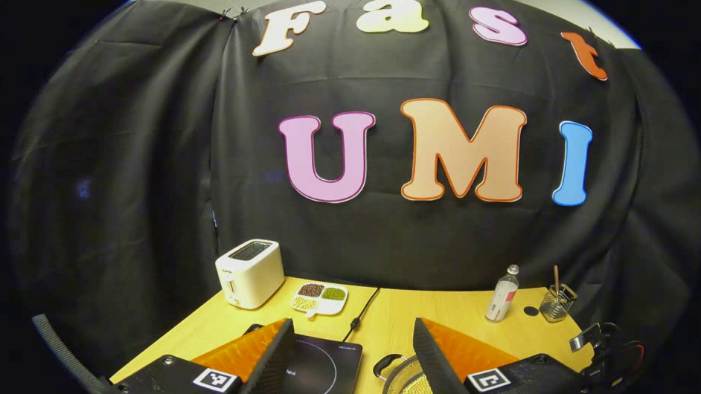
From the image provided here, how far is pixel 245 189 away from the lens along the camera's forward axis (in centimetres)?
77.0

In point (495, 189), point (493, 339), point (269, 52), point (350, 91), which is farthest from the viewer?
point (269, 52)

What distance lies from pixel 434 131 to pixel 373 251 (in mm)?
426

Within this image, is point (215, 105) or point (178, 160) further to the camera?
point (215, 105)

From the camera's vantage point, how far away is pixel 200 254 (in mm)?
737

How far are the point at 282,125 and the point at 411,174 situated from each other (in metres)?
0.421

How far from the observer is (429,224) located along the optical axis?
0.628 meters

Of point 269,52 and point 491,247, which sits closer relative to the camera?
point 491,247

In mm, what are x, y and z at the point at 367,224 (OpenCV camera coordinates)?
(50, 90, 671)

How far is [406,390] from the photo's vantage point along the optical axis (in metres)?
0.270

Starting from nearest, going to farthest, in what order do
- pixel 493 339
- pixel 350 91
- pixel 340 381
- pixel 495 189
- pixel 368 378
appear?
pixel 340 381 → pixel 368 378 → pixel 493 339 → pixel 495 189 → pixel 350 91

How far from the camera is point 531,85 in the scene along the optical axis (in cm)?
47.0

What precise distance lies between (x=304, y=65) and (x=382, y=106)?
31.9 cm

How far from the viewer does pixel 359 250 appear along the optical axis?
69.6 cm

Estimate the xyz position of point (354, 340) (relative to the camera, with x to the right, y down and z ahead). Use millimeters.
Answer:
(9, 373, 453)

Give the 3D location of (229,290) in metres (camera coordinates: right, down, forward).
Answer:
(-0.329, 0.278, 0.536)

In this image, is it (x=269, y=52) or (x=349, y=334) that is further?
(x=269, y=52)

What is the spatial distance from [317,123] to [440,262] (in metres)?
0.590

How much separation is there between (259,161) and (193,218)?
34.2 cm

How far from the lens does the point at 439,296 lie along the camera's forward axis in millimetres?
617

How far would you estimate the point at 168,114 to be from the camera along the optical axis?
596 millimetres

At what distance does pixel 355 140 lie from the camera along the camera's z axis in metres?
0.632

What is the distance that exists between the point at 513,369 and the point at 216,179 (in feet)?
3.027
